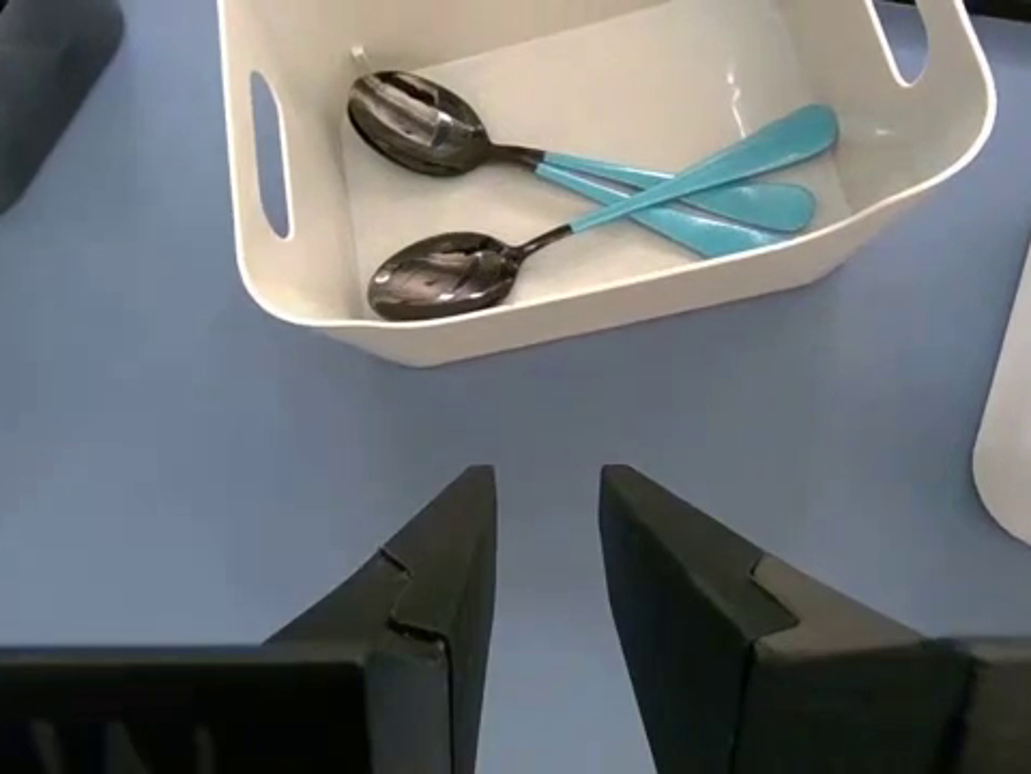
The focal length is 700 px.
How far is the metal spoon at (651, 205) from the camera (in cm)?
24.3
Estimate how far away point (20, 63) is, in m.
0.281
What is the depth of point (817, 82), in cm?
24.3
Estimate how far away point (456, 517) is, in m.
0.084
